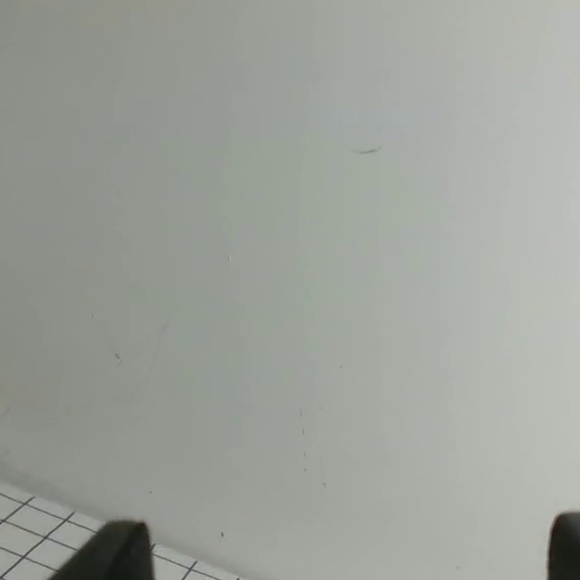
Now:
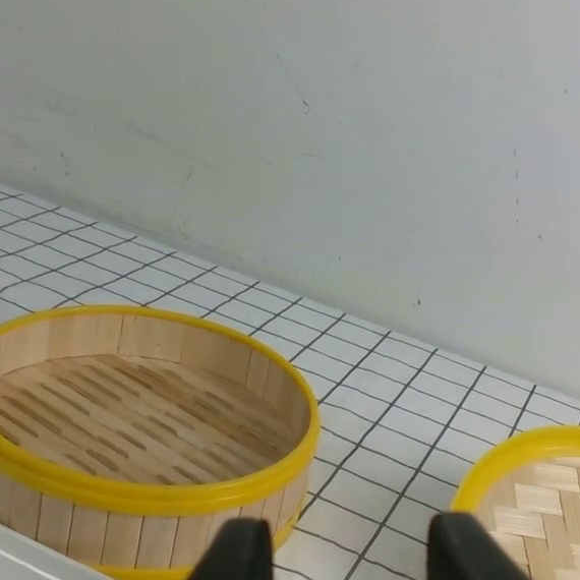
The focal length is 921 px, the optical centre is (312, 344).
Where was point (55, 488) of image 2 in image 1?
out of view
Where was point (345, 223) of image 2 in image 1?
[154, 463]
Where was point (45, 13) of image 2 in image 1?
out of view
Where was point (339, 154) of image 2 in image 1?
[147, 405]
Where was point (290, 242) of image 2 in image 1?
[104, 477]
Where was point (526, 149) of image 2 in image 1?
[308, 414]
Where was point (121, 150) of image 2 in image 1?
out of view
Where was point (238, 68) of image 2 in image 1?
[54, 326]
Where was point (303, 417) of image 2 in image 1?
out of view
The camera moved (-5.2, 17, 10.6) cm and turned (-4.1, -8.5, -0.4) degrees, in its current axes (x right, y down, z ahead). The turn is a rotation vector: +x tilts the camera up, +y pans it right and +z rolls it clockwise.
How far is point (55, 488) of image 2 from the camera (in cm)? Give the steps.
Same point in image 1: out of view, so can't triangulate
Estimated depth ≈ 47.7 cm
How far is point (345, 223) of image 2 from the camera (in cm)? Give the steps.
Same point in image 1: (154, 463)
Lens distortion: small
Corrected for the turn = (154, 463) rotated by (4.1, 8.5, 0.4) degrees = (292, 395)
Disparity in y = 395 - 223 = 172 px
Pixels from centre = 395 - 344 = 51 px
Depth = (focal length × move down - pixels from centre × move ahead) / disparity = (921 × 17 - 51 × 10.6) / 172 = (15657 - 540.6) / 172 = 15116.4 / 172 = 87.9 cm
